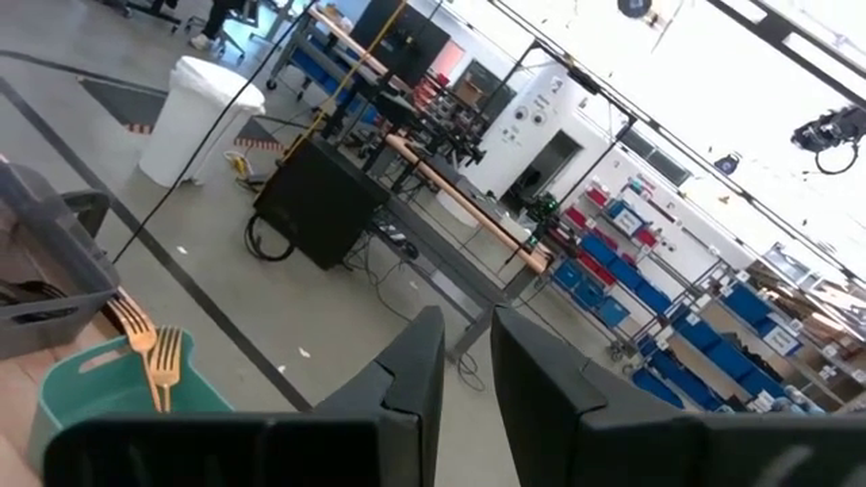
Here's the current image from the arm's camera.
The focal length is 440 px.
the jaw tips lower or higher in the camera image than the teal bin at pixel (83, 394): higher
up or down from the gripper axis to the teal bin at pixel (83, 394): down
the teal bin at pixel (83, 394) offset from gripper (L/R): 12.6 in left
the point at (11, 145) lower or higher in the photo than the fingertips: higher
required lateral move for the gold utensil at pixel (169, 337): left
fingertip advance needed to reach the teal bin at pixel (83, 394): 8.7 in
